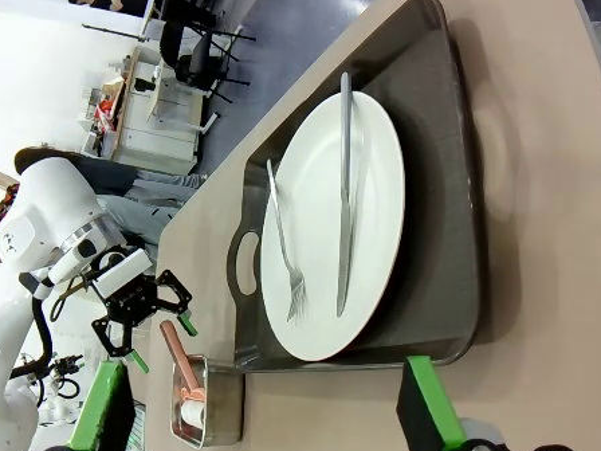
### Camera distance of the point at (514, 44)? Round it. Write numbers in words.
thirty centimetres

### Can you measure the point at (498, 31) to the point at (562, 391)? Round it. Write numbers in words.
twenty-five centimetres

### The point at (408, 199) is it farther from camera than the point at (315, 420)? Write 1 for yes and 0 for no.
0

